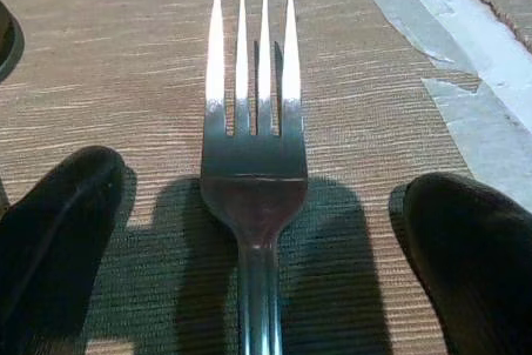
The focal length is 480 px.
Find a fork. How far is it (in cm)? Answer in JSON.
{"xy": [253, 176], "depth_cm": 11.2}
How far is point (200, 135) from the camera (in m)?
0.129
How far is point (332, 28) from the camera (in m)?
0.162
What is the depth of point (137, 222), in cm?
11.1
